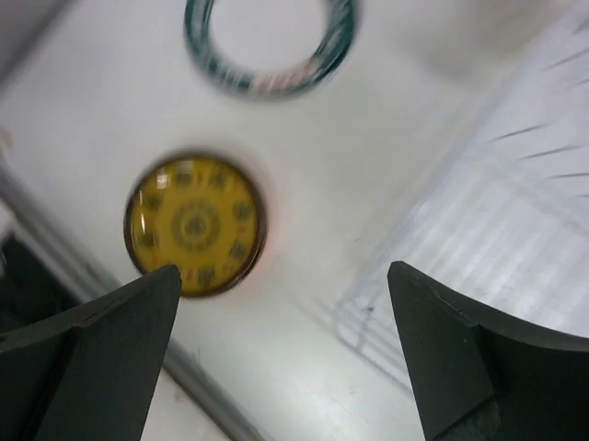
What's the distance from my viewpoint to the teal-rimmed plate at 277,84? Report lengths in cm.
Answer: approx. 38.7 centimetres
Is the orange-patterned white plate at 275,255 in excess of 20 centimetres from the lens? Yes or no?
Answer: not in frame
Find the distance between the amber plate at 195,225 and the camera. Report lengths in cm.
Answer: approx. 38.3 centimetres
